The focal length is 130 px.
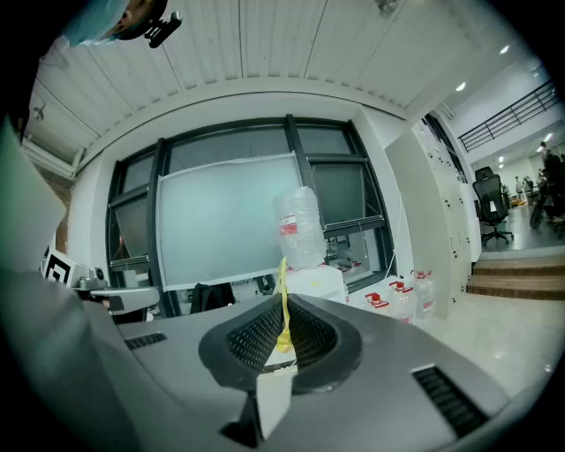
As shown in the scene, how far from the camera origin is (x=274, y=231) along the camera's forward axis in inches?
54.24

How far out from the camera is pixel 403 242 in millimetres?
1261

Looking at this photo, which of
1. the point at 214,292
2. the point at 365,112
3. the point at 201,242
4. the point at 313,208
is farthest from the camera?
the point at 365,112

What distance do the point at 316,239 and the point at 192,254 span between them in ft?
4.11

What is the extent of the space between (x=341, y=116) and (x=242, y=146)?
1.60 meters

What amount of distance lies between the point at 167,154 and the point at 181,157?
269 millimetres

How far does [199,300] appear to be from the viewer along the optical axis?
36.72 inches

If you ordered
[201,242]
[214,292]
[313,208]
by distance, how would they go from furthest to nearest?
1. [201,242]
2. [214,292]
3. [313,208]

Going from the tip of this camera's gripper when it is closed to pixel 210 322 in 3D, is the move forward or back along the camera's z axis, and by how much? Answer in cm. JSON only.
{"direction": "back", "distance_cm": 5.3}

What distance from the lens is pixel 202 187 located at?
1317 mm

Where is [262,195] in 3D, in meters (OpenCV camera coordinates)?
(-0.225, -0.326, 1.406)

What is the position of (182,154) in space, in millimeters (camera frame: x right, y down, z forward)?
(-1321, -927, 1375)

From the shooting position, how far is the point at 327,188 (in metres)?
1.57

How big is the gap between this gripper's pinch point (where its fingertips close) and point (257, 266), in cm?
127.6

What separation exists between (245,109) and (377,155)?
1.81 metres

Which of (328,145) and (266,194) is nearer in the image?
(266,194)

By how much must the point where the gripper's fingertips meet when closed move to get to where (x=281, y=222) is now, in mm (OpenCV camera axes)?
(-7, -70, 675)

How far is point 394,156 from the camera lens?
48.02 inches

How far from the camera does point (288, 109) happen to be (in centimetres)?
146.6

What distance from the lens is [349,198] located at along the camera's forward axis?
163.5cm

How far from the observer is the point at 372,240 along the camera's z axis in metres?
1.75

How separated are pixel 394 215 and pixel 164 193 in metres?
2.77

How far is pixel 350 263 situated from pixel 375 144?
181.0cm

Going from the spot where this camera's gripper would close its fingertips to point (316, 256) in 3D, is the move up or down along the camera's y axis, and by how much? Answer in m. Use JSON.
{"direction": "down", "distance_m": 0.111}

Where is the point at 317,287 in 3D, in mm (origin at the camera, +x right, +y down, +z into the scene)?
(176, 321, 649)

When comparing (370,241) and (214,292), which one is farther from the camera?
(370,241)

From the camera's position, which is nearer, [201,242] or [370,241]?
[201,242]
